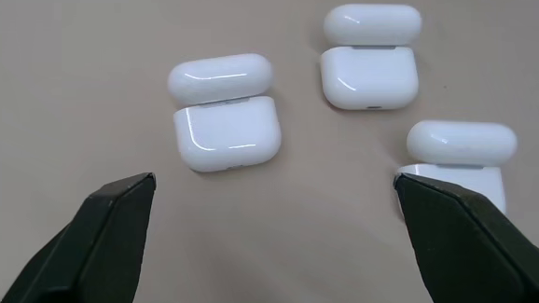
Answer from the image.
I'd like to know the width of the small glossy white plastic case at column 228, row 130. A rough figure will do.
5 centimeters
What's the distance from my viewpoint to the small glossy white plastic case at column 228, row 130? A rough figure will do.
17 centimeters
